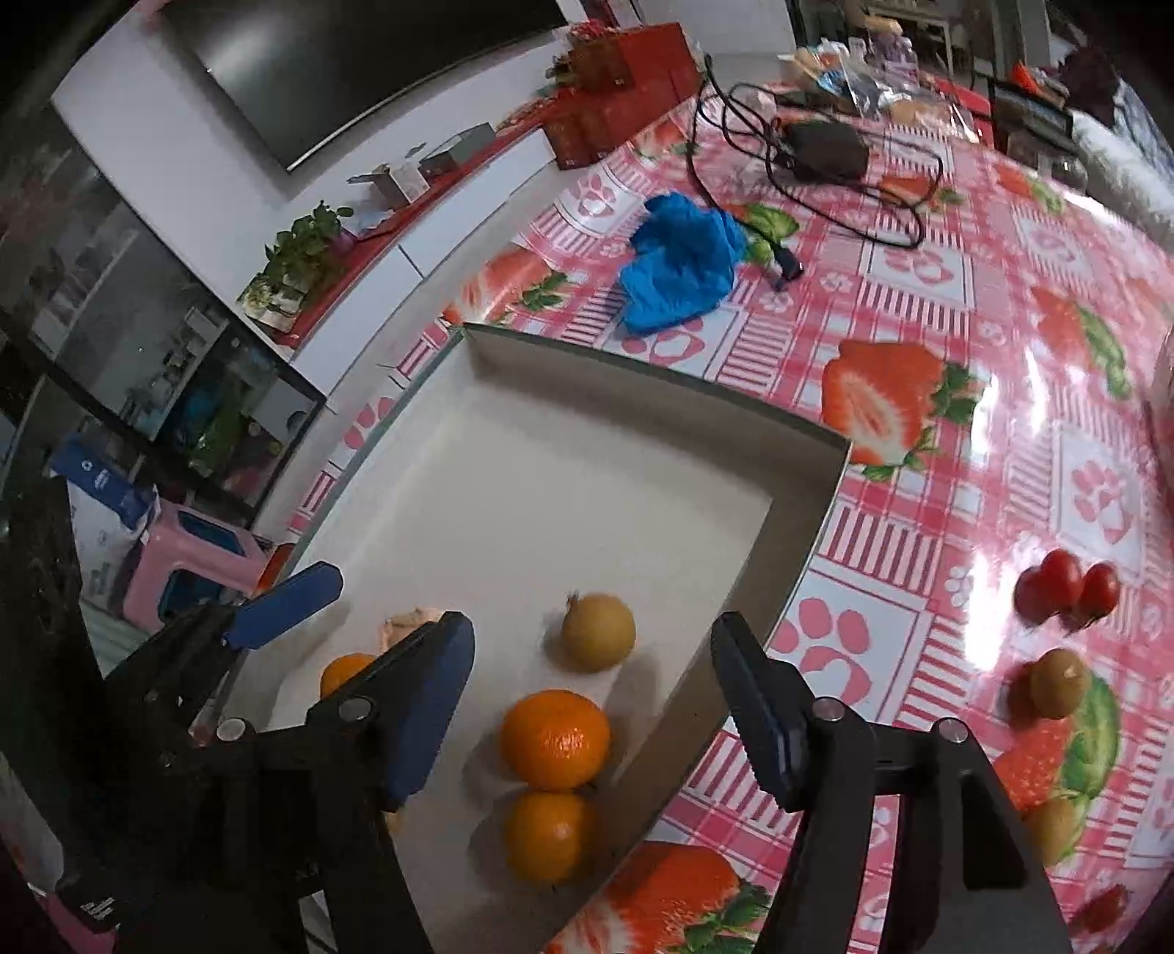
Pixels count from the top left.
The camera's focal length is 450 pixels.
How far should the jaws open to grab the round brown fruit at (596, 624)? I need it in centimeters.

Approx. 3 cm.

What's the distance from my viewpoint to the round brown fruit at (596, 624)? I need it in centimeters.

Approx. 15 cm.

